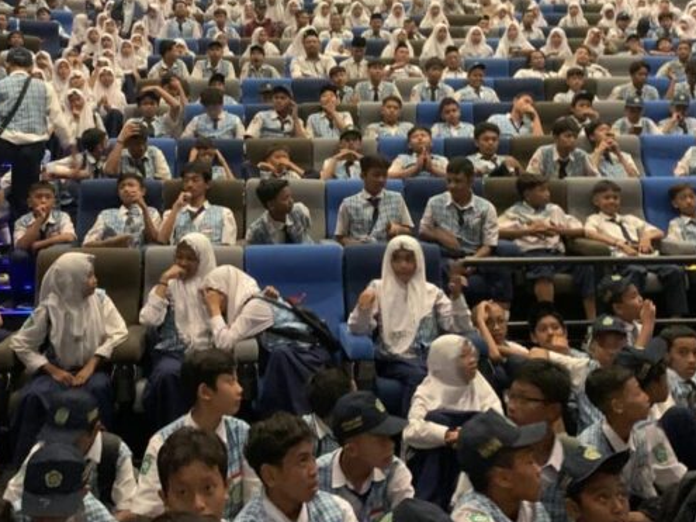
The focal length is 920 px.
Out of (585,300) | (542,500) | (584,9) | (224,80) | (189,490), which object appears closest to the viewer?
(189,490)

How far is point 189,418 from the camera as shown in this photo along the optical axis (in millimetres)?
3396

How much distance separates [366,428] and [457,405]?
97 centimetres

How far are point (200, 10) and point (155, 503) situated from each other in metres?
11.6

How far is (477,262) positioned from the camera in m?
4.88

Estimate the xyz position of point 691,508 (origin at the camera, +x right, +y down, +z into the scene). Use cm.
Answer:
(107, 78, 291)

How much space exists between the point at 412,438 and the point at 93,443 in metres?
1.23

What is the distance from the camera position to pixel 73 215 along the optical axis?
655cm

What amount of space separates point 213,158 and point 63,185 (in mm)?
1141

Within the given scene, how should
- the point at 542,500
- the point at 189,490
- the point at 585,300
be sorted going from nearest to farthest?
the point at 189,490
the point at 542,500
the point at 585,300

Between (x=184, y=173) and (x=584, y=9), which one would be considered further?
(x=584, y=9)

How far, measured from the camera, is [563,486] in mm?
2942

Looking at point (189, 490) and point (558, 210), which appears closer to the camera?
point (189, 490)

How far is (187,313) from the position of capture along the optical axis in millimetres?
4642

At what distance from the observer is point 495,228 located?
5845 millimetres

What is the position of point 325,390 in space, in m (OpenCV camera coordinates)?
(-0.09, 0.52, 3.69)

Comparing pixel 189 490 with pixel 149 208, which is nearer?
pixel 189 490

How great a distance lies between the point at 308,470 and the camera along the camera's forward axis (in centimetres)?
263

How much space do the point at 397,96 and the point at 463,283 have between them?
429 cm

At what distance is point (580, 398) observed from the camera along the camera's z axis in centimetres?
415

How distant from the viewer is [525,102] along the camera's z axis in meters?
8.00

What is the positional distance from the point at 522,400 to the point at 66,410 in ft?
5.35

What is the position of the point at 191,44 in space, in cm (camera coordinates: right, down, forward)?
(-199, -275, 1158)
